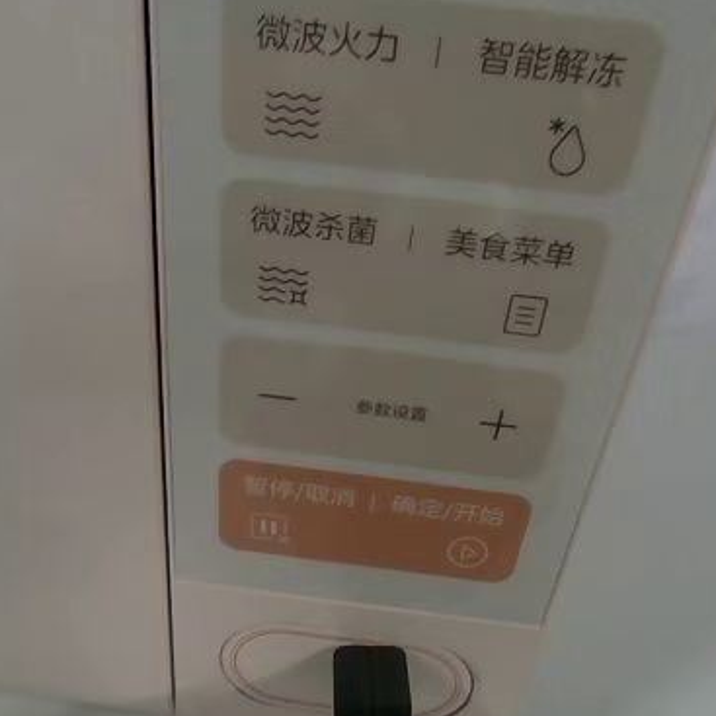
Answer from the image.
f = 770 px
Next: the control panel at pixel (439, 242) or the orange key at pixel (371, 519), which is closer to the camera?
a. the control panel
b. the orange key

a.

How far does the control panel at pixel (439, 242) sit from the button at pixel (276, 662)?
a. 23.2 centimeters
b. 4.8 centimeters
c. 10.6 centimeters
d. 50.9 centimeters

c.

